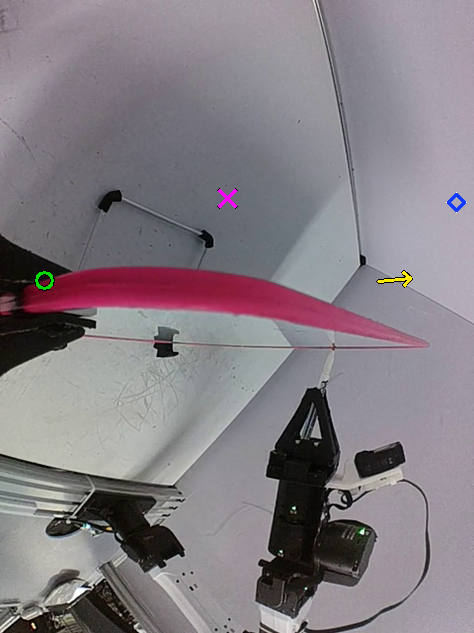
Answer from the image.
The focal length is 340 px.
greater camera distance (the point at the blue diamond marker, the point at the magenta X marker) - the point at the blue diamond marker
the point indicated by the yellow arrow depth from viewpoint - 0.756 m
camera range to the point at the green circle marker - 0.067 m
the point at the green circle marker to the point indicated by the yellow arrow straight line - 0.830 m
